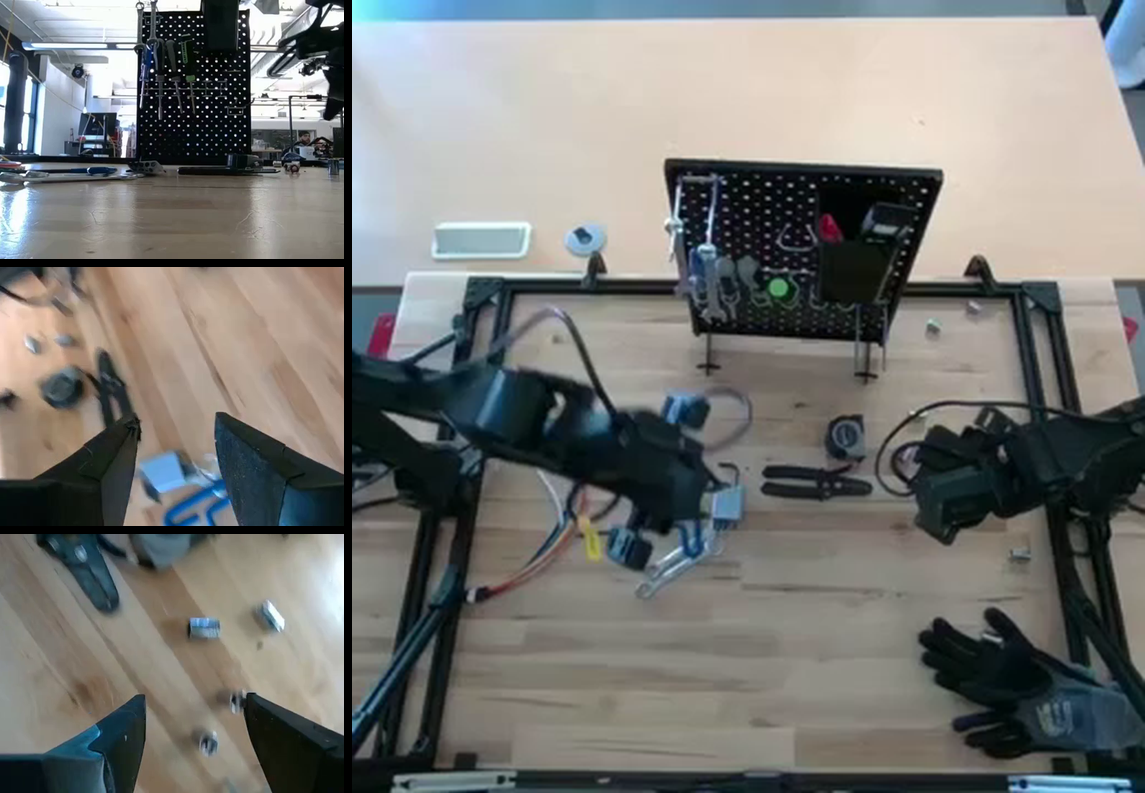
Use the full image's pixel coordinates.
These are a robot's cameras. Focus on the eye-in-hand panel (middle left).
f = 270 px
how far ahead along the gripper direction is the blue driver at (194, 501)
6.6 in
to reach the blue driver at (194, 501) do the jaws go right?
Yes
